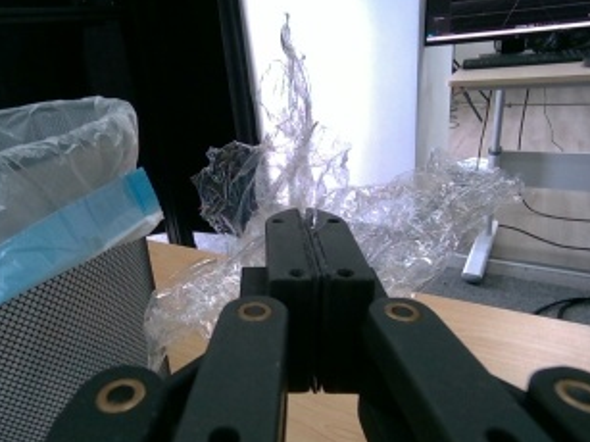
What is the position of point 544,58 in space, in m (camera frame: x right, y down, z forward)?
(0.813, -0.531, 1.413)

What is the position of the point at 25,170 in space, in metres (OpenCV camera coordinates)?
(-0.124, -0.024, 0.184)

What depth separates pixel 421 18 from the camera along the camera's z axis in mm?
1531

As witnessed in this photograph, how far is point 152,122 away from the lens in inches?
63.28

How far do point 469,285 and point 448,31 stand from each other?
944 mm

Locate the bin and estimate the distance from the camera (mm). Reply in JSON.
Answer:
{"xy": [24, 356], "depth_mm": 225}

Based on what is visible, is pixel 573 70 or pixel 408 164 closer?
pixel 573 70

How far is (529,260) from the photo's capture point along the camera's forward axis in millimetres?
1693

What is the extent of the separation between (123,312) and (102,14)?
143.0cm

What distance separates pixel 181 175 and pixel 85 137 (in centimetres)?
156.4

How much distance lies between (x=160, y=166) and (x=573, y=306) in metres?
1.596

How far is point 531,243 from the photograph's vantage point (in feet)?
5.933

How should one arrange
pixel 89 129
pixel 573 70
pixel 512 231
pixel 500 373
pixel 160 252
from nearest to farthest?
pixel 89 129, pixel 500 373, pixel 160 252, pixel 573 70, pixel 512 231

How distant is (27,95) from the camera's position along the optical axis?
123.6cm

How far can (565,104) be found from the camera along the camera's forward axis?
5.916 feet

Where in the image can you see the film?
(435, 212)

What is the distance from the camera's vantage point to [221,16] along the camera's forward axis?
55.23 inches

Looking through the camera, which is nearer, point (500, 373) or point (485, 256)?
point (500, 373)

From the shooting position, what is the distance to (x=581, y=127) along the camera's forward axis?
182.3 centimetres
